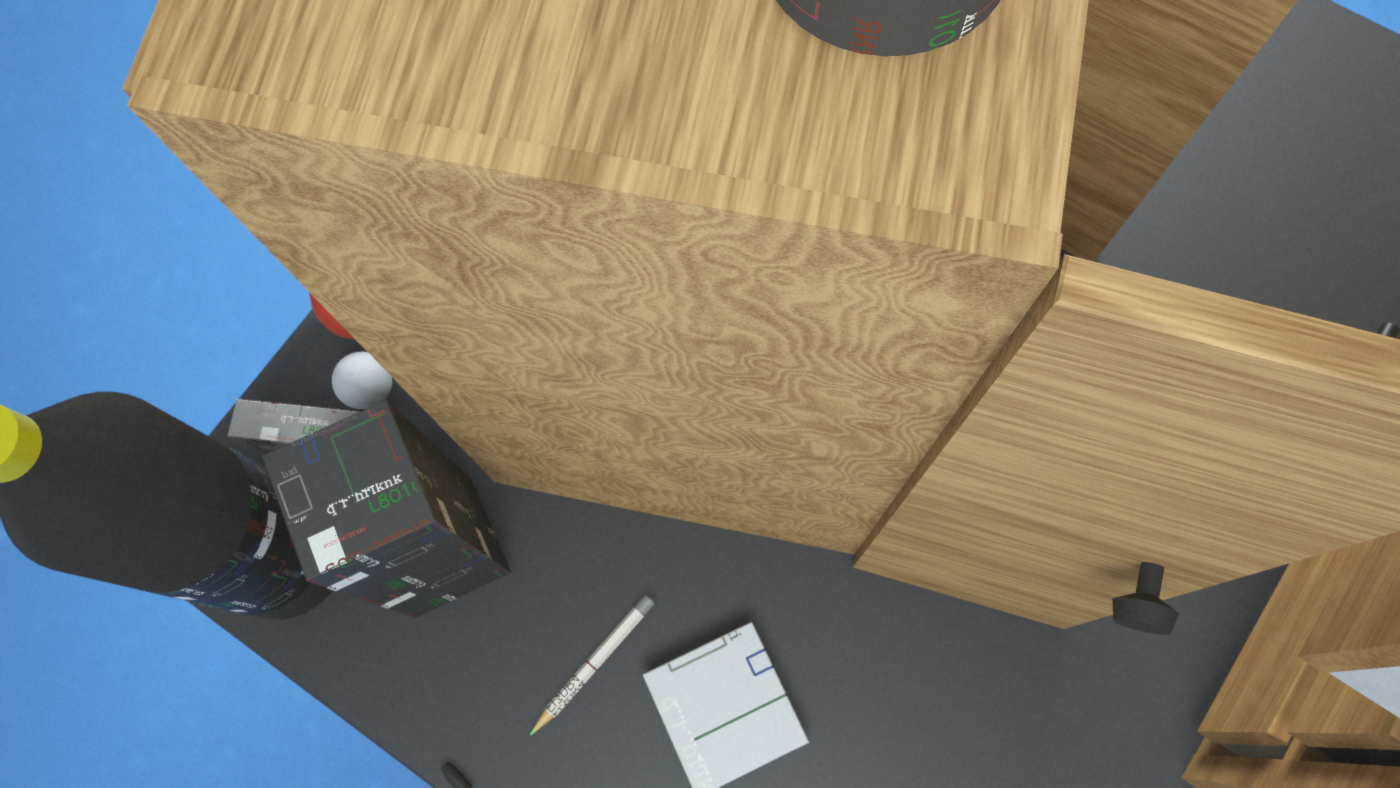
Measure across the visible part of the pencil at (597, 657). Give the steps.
True size ≈ 11.5 cm
Opposite edges: (530, 734), (650, 598)
Apparent size = √((650 − 530)² + (734 − 598)²) = 181 px
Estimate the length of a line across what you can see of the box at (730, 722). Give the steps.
True size ≈ 7.9 cm
Opposite edges: (695, 649), (753, 769)
Apparent size = √((753 − 695)² + (769 − 649)²) = 133 px
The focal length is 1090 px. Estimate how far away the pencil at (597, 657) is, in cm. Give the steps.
Depth = focal length × true size / apparent size = 1090 × 11.5 / 181 = 69.3 cm
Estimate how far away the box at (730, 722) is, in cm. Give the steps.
Depth = focal length × true size / apparent size = 1090 × 7.9 / 133 = 64.7 cm
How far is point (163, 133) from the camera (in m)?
0.306
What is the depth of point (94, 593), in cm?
156.7
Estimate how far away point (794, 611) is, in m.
0.717
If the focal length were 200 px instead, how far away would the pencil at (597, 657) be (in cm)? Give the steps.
Depth = focal length × true size / apparent size = 200 × 11.5 / 181 = 12.7 cm
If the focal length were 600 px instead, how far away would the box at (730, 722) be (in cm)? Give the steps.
Depth = focal length × true size / apparent size = 600 × 7.9 / 133 = 35.6 cm
